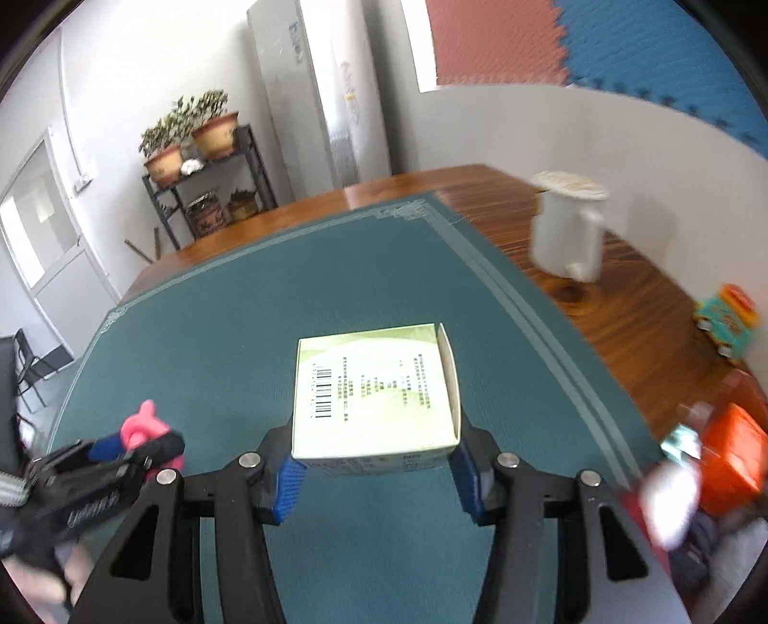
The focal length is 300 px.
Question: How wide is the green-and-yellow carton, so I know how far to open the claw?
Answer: 5.4 cm

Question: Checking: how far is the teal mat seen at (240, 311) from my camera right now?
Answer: 33.6 cm

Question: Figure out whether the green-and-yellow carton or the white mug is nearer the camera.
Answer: The green-and-yellow carton

